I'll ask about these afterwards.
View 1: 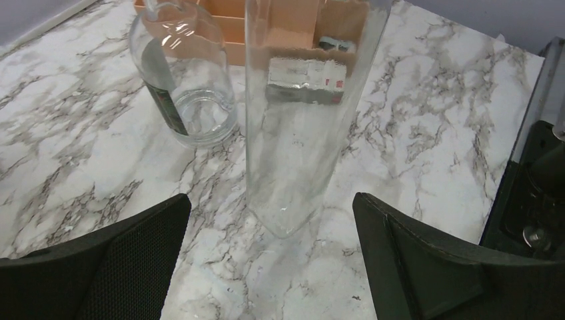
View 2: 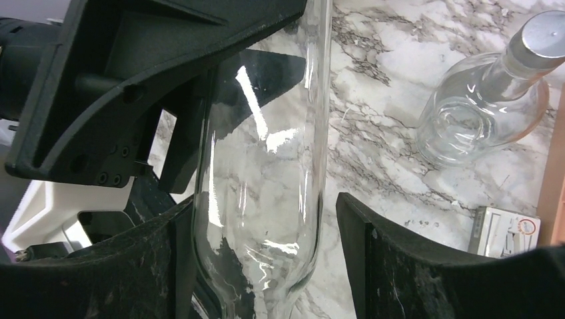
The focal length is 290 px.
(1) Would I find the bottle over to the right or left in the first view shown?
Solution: Left.
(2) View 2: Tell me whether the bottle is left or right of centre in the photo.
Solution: Right.
